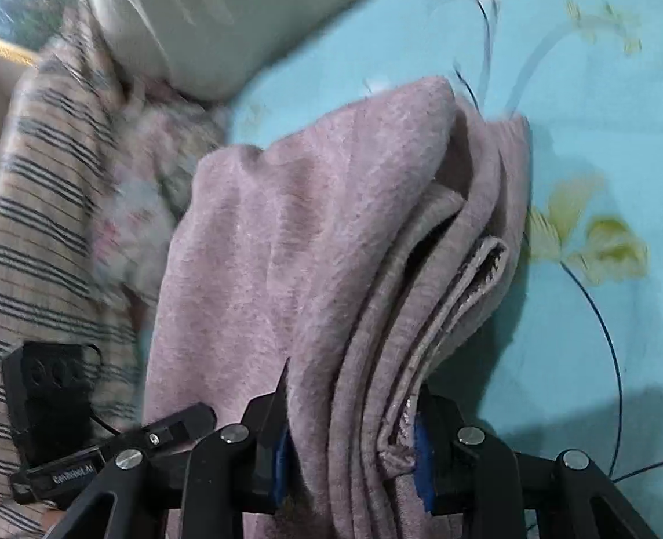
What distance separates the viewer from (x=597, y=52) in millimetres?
112

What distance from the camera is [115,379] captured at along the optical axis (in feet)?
1.91

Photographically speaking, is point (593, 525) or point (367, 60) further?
point (367, 60)

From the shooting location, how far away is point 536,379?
12.4 cm

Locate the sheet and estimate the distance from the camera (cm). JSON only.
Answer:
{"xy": [644, 138], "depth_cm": 9.7}

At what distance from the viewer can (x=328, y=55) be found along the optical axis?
0.30 meters

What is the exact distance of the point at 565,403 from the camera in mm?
111

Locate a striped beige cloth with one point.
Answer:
(30,242)

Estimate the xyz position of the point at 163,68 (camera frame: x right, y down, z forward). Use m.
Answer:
(-0.282, -0.331, 0.474)

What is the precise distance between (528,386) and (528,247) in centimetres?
6.0

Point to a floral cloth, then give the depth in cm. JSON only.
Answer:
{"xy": [146, 184], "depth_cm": 55.4}

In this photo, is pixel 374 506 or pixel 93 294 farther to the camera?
pixel 93 294

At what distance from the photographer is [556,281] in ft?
0.41

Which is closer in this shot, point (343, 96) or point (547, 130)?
point (547, 130)

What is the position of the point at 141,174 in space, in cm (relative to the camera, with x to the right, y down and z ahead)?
(-33.7, -16.8, 54.9)

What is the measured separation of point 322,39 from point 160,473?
0.38 meters

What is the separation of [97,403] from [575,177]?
75.0cm

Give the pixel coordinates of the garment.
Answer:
(331, 242)

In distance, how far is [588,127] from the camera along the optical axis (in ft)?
0.39

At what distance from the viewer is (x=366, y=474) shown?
3.33 inches

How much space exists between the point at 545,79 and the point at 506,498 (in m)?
0.18
